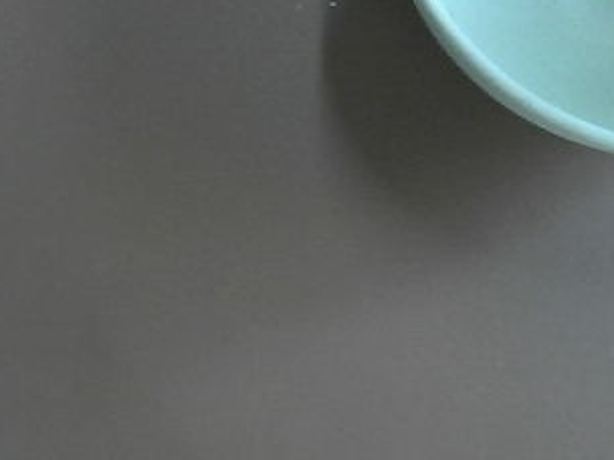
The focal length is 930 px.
The spot at (314,162) is at a depth of 25cm.
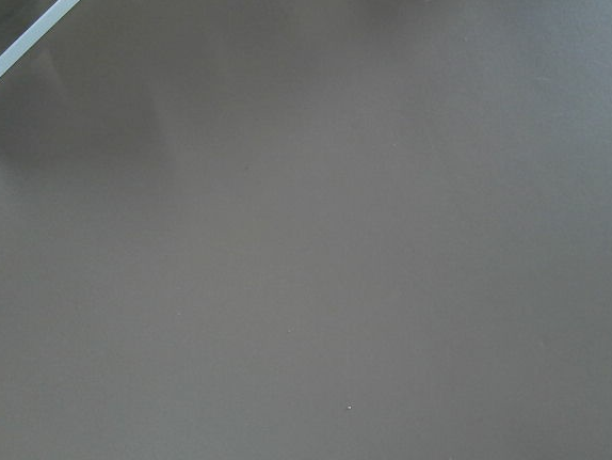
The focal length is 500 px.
The spot at (543,378) is at a depth of 35cm.
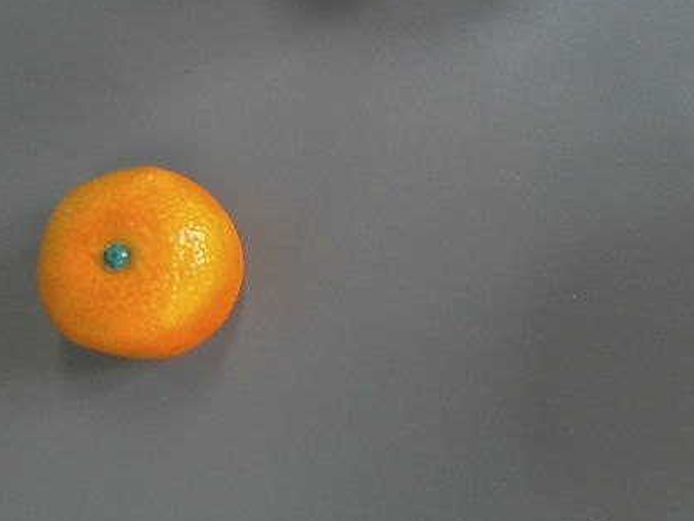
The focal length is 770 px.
The spot at (419,439) is at a depth of 30cm.
